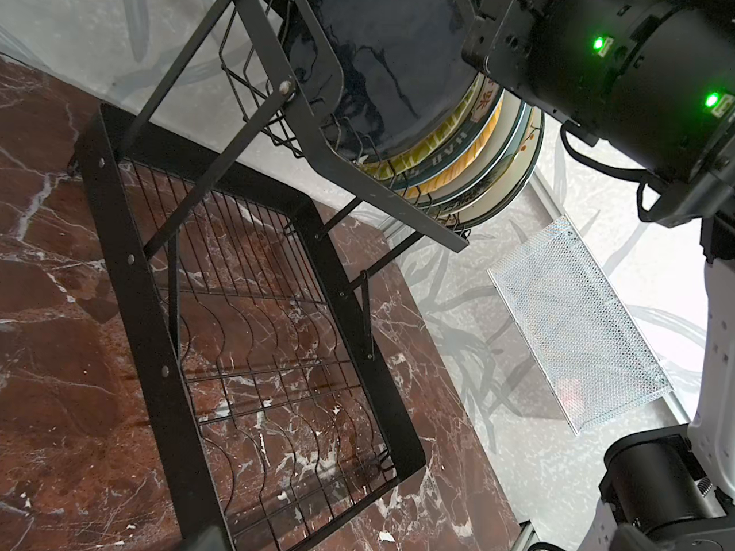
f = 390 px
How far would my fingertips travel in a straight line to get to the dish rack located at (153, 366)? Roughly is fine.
around 0.28 meters
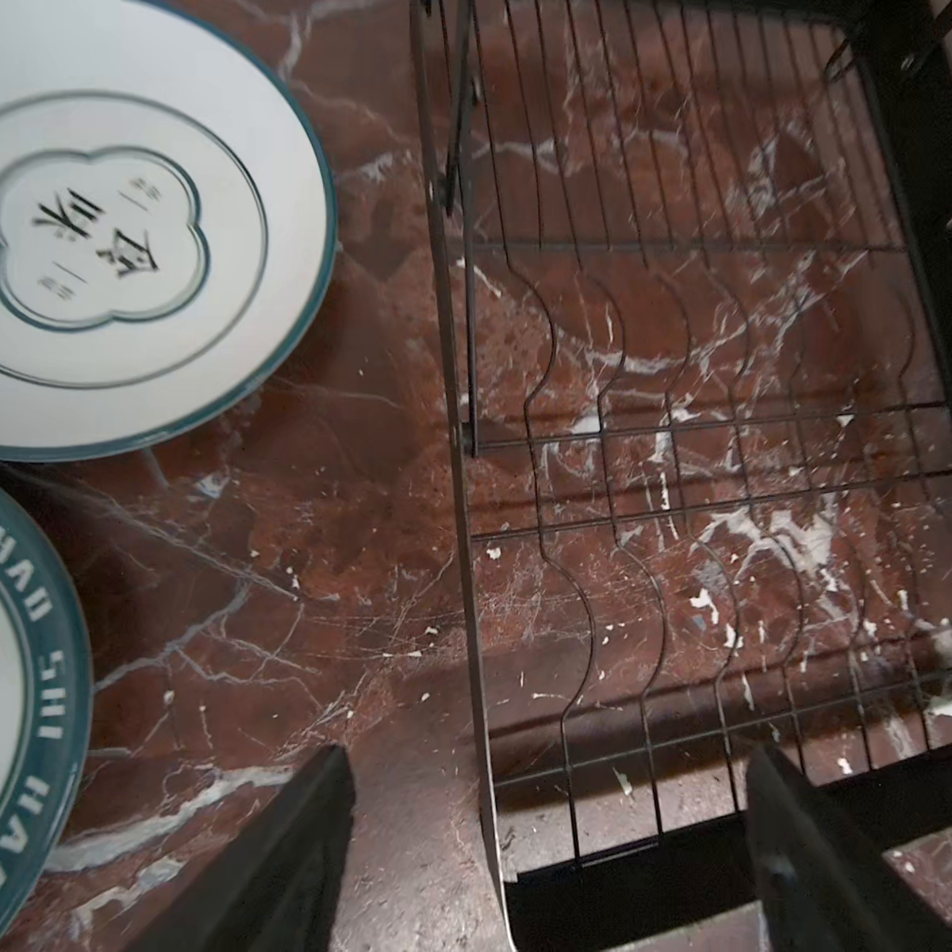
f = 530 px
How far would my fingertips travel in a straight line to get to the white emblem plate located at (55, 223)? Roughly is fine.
around 0.30 meters
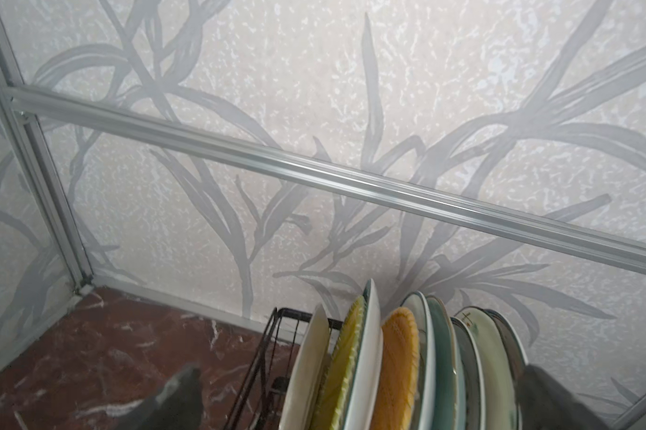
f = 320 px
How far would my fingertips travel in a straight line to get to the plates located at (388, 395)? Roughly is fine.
around 0.24 meters
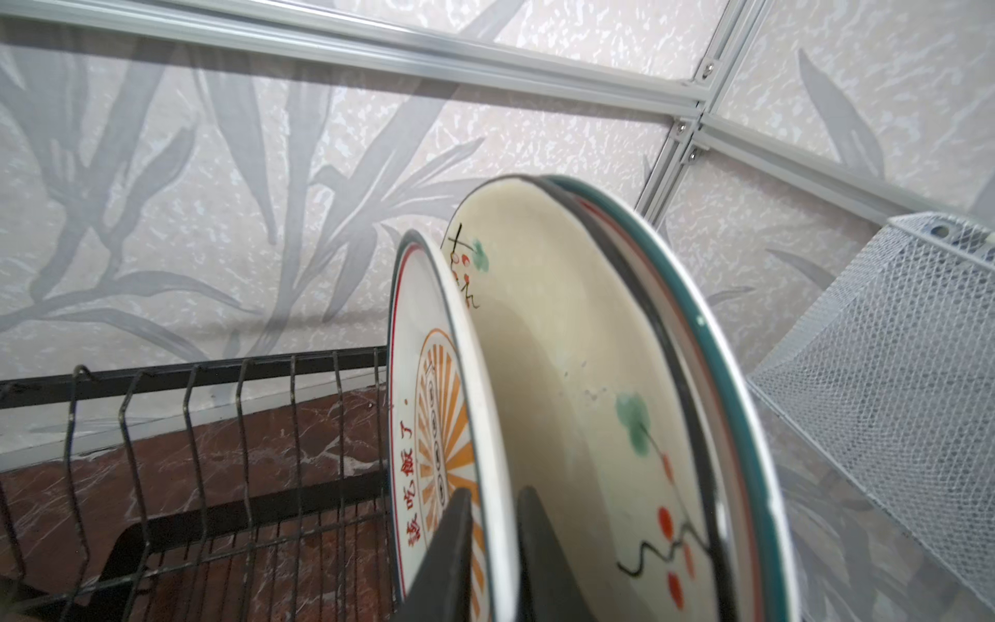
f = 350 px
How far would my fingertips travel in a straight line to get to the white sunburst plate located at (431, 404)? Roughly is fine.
around 0.08 meters
